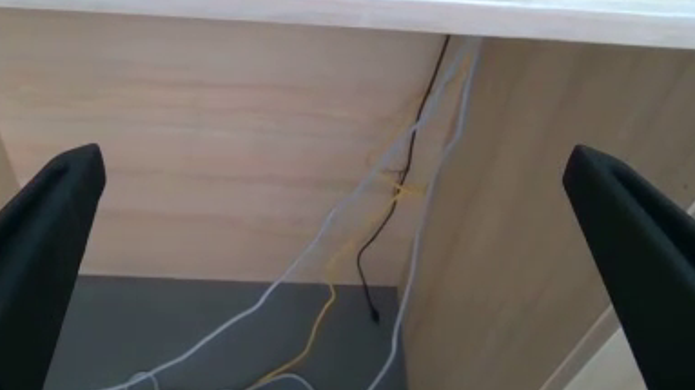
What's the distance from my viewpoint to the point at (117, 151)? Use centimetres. About 95.6 centimetres from the camera.
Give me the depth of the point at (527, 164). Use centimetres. 67.8 centimetres or so.
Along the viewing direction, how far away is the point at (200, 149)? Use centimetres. Somewhere near 96.4 centimetres.
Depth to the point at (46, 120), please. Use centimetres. Its depth is about 89.7 centimetres.
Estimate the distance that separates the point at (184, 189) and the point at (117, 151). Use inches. My estimate is 5.2 inches.
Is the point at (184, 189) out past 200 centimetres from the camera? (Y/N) N
